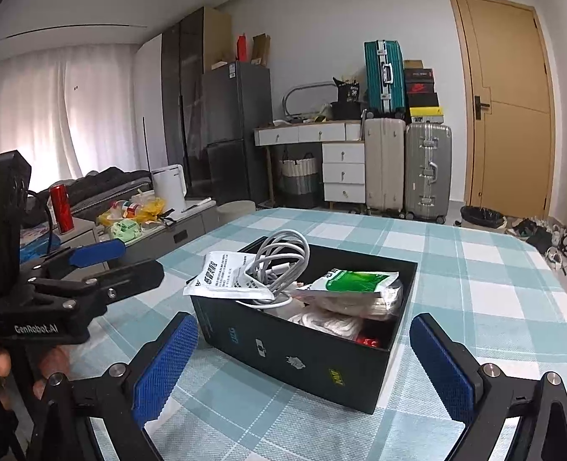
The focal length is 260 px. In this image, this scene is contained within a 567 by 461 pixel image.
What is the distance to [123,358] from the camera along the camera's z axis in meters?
0.21

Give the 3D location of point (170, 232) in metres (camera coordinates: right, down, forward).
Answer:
(-0.471, 0.003, 0.998)

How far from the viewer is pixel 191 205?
1219 millimetres

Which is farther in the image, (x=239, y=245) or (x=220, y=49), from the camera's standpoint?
(x=220, y=49)

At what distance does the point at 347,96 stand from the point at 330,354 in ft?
6.62

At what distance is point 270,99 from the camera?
2458 mm

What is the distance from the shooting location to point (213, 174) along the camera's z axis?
260.5 cm

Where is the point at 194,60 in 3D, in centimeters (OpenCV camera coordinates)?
(-101.3, -186.4, 226.6)

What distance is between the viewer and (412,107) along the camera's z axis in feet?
5.24

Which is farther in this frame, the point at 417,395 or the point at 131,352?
the point at 131,352

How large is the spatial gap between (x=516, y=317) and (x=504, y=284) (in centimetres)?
7.6

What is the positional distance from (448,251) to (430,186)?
1.49 m

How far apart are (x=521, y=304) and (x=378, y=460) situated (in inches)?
10.70

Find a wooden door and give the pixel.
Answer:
(507,104)

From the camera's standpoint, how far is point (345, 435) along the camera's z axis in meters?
0.14

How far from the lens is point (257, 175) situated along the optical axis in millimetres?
2423

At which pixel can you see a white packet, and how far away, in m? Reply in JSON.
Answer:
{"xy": [225, 276], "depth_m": 0.215}

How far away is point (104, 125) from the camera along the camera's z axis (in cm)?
270.7

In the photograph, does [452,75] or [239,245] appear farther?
[452,75]
